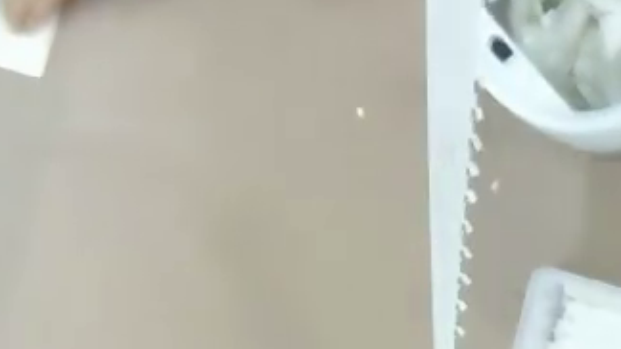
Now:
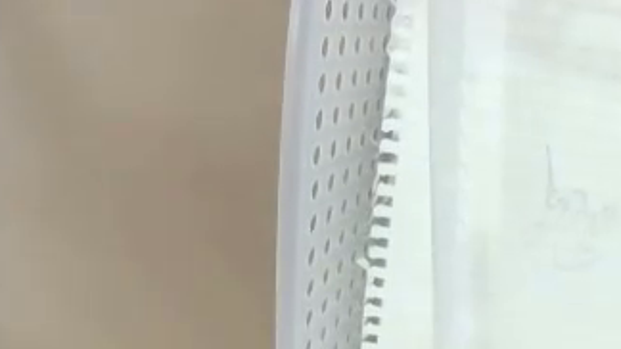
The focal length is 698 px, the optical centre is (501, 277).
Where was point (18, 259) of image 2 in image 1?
out of view
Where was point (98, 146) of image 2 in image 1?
out of view
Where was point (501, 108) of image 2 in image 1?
out of view
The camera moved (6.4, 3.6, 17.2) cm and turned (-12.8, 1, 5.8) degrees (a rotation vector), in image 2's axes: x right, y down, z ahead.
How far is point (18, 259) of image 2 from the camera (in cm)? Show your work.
In image 1: out of view, so can't triangulate
Depth ~ 34.1 cm
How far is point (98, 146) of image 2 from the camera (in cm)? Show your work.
In image 1: out of view, so can't triangulate
Depth ~ 30.5 cm
